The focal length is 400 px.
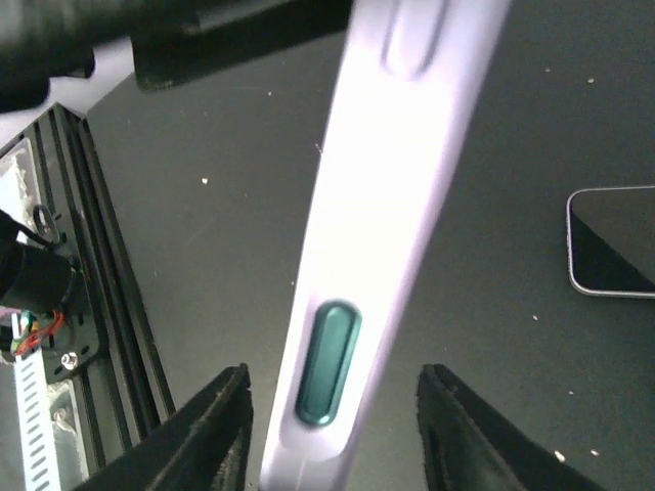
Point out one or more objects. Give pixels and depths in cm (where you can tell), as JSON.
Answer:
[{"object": "dark-screened handset", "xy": [614, 241], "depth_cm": 24.6}, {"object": "teal side button", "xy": [328, 363]}]

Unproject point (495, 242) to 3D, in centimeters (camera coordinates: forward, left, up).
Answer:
(27.8, -12.0, 0.3)

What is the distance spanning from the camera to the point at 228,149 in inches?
16.26

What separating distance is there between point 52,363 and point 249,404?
0.391 metres

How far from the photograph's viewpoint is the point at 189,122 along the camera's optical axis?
0.453m

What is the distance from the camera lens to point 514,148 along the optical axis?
29.6 centimetres

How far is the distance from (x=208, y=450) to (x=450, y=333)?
0.231 metres

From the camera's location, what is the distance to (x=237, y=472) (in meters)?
0.082

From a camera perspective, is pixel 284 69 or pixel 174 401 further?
pixel 284 69

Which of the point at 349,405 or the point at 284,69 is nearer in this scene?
the point at 349,405

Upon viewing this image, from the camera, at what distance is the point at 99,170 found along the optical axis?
492mm

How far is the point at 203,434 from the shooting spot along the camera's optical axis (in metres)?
0.063

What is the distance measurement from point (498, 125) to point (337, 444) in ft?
0.970

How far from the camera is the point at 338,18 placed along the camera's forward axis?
0.097 metres

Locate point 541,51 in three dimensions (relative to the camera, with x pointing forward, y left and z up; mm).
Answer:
(315, -174, 155)

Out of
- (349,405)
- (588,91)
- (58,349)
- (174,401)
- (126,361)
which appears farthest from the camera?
(58,349)

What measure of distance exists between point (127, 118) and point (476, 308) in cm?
47.0

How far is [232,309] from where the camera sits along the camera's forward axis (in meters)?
0.343
